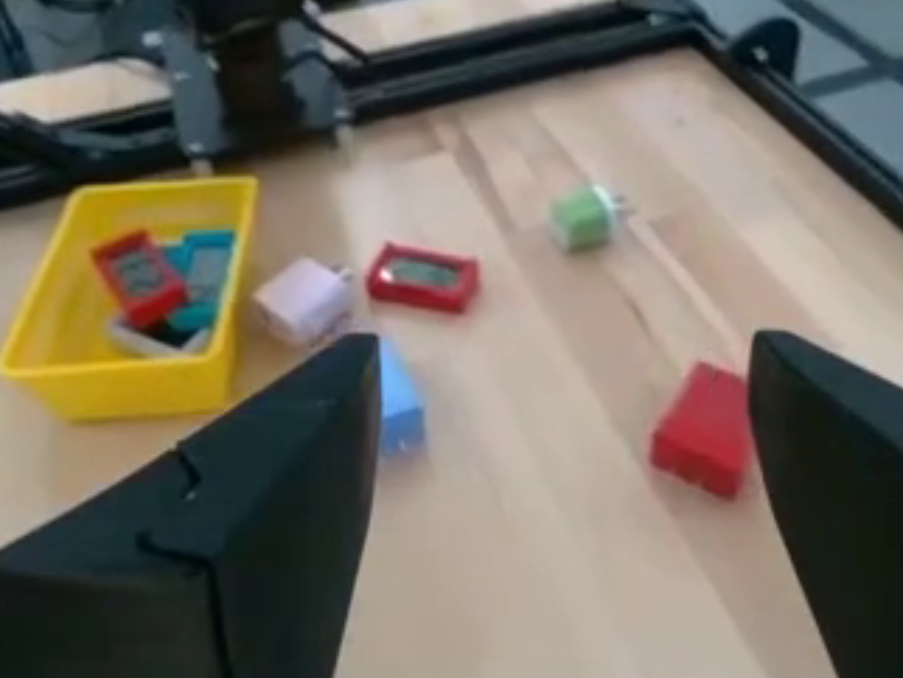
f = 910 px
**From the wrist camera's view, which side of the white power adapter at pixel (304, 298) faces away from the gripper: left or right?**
Left.

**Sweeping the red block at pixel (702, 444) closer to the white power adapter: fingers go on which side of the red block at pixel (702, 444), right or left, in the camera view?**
Right.

